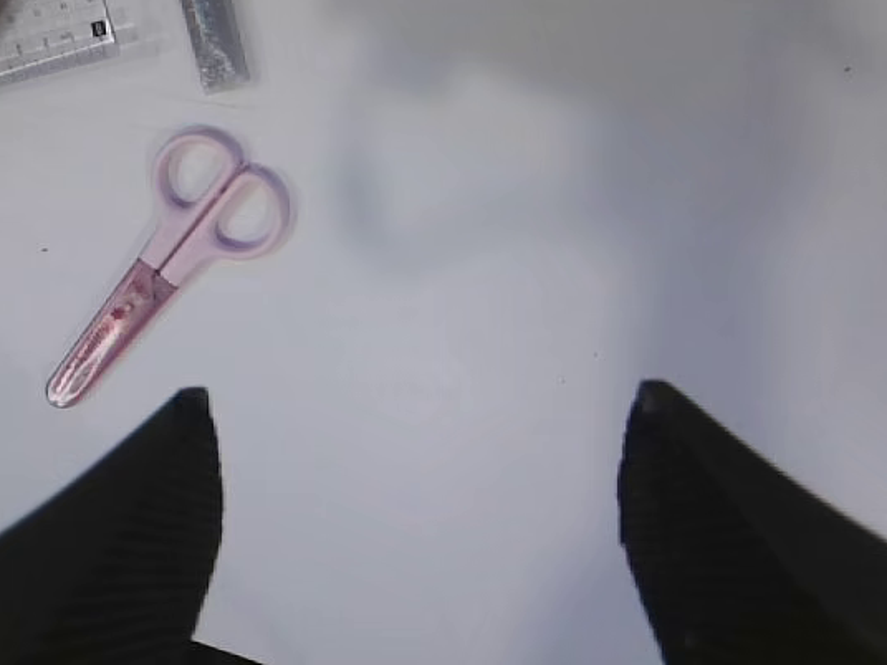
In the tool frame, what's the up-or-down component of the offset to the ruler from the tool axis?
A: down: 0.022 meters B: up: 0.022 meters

B: up: 0.022 meters

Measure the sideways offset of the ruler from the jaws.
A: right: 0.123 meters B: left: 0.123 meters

B: left: 0.123 meters

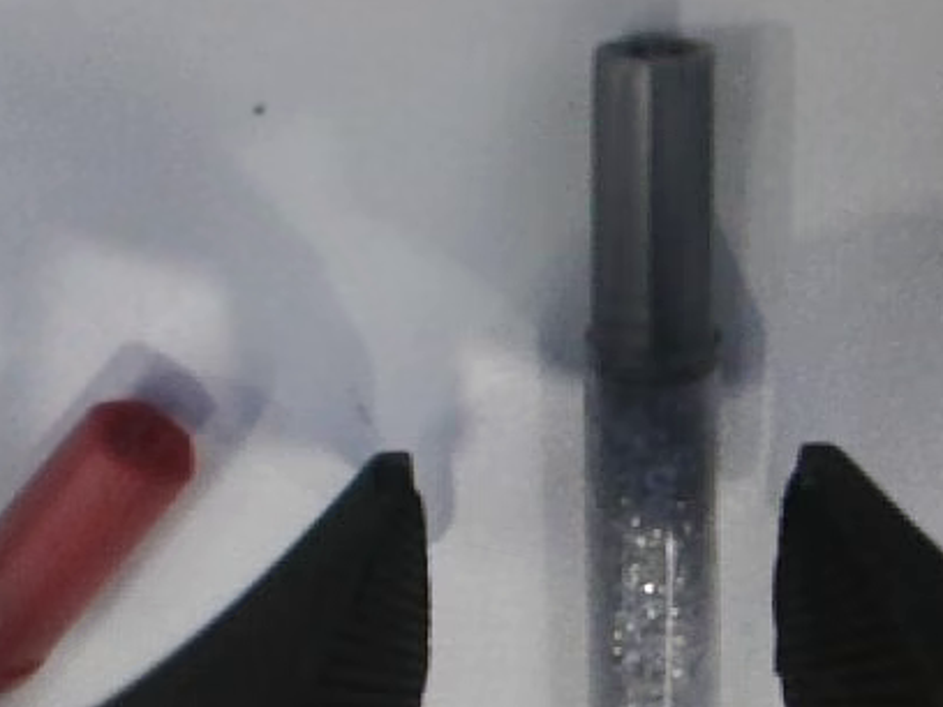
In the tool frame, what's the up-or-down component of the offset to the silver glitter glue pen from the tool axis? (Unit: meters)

Up: 0.014 meters.

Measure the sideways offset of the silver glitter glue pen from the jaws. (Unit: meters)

Right: 0.005 meters.

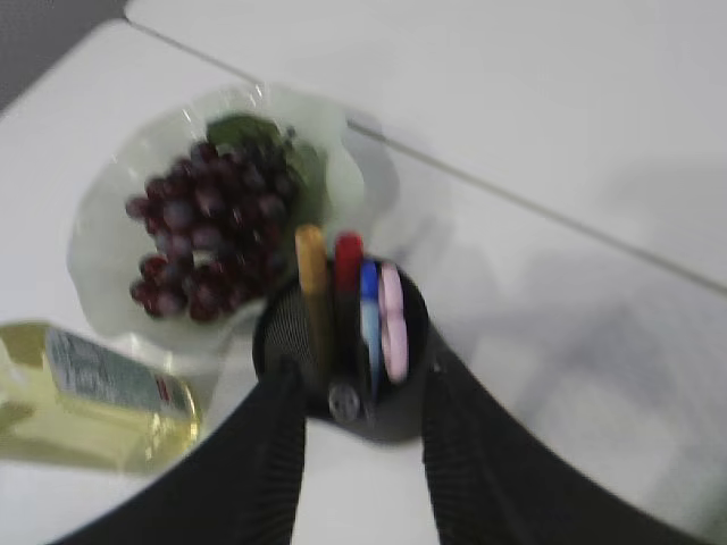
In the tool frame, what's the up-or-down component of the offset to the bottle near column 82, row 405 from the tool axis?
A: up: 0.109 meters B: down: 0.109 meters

B: down: 0.109 meters

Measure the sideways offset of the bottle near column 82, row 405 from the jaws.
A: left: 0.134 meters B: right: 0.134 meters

A: left: 0.134 meters

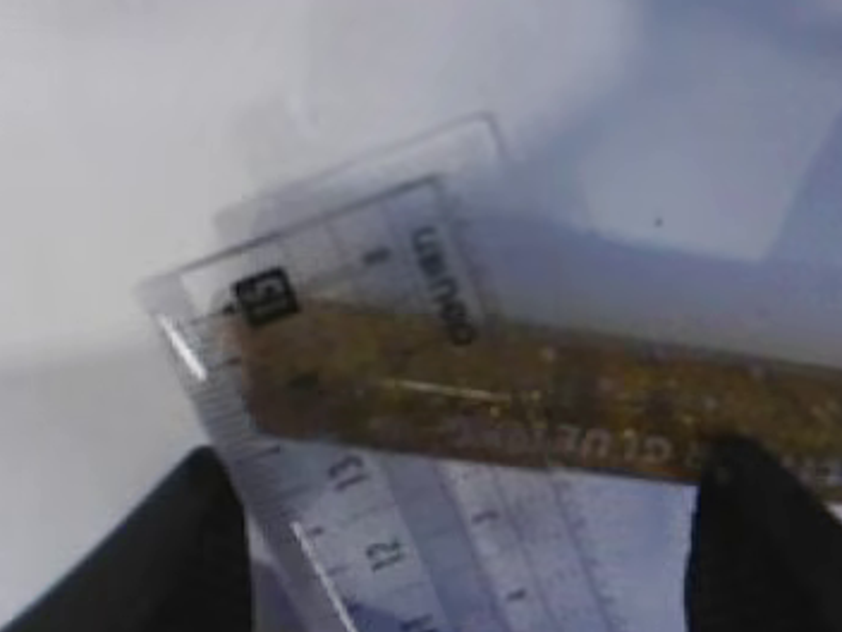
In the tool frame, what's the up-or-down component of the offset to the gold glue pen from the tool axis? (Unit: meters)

Up: 0.008 meters.

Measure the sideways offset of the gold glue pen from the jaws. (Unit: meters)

Right: 0.004 meters.

